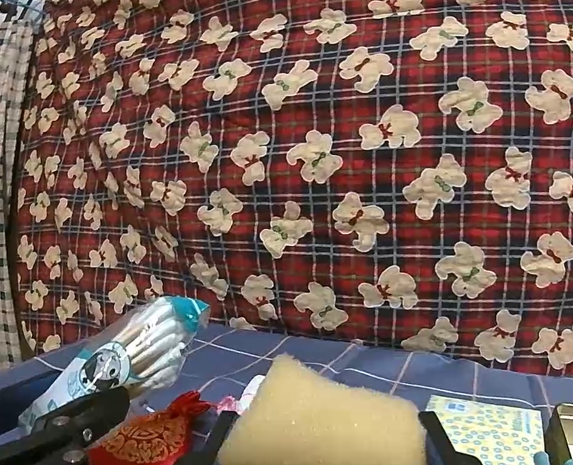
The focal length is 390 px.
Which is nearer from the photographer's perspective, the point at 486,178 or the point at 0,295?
the point at 486,178

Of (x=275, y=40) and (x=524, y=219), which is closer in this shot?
(x=524, y=219)

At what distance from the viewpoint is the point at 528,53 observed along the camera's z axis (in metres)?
0.377

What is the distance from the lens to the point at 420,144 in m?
0.442

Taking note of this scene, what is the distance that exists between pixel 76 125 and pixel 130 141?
21.9 centimetres

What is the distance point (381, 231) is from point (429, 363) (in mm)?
177

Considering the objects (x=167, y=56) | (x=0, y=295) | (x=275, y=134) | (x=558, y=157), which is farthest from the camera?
(x=0, y=295)

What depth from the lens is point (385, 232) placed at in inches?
18.53

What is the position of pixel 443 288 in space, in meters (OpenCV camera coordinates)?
(0.195, 0.065, 0.448)

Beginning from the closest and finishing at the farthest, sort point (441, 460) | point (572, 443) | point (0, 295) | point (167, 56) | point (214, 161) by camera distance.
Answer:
point (441, 460)
point (572, 443)
point (214, 161)
point (167, 56)
point (0, 295)

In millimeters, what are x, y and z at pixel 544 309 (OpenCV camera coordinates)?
(324, 82, 400)

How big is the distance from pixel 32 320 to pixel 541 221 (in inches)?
40.78

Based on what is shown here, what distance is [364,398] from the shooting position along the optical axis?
0.332 ft

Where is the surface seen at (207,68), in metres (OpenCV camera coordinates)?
(-0.128, -0.268, 0.572)

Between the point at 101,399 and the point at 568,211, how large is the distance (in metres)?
0.492

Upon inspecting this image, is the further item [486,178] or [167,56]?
[167,56]

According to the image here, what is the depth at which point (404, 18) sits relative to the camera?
461 mm

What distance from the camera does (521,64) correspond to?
0.382 meters

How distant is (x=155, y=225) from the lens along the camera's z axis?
63.4 centimetres

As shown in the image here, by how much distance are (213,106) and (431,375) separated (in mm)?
480

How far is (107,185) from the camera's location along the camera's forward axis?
0.691 m

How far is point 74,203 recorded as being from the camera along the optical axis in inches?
29.98

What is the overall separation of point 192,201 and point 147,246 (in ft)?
0.522
